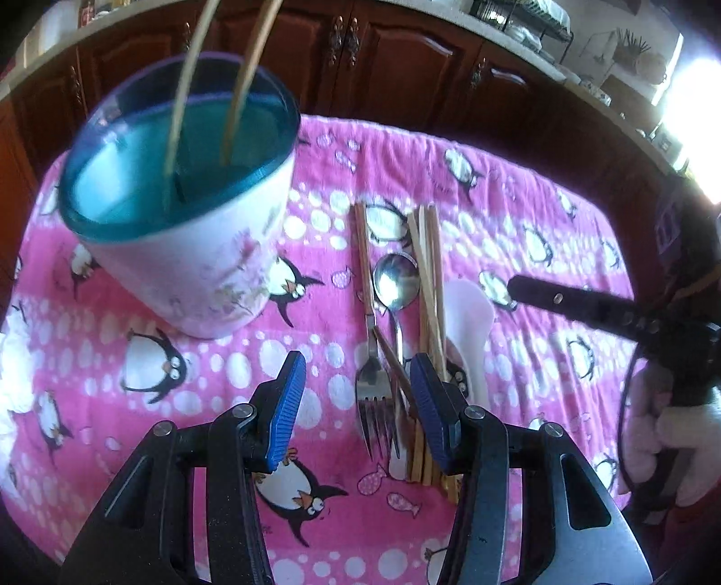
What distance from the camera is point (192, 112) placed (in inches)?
4.59

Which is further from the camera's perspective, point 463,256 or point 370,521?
point 463,256

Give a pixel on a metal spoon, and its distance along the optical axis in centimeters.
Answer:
[397, 279], 20.8 centimeters

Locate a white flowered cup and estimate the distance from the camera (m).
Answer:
(180,212), 0.071 m

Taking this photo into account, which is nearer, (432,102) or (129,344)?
(129,344)

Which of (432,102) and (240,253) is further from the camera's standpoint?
(432,102)

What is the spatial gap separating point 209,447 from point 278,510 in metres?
0.098

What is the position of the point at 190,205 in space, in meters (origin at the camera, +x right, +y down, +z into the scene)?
(-0.052, -0.028, 0.073)

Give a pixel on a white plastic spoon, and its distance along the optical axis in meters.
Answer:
(469, 315), 0.208 meters

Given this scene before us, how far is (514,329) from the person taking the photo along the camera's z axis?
216mm

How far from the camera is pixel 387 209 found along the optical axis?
0.827 feet

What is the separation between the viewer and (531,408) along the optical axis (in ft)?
0.583

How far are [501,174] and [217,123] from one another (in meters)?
0.296

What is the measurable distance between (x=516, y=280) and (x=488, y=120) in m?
0.932

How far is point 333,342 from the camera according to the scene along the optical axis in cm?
17.9

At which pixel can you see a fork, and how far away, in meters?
(374, 392), 0.167 meters

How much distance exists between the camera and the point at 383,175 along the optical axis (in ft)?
0.819

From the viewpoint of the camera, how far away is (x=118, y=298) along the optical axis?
15.3 cm

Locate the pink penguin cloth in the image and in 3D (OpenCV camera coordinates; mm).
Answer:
[518, 216], at (192, -92, 279)

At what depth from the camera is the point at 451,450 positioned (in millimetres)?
66

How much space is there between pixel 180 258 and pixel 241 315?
0.078 meters

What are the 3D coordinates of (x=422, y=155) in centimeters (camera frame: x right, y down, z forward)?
(6.7, -14.0, 25.1)
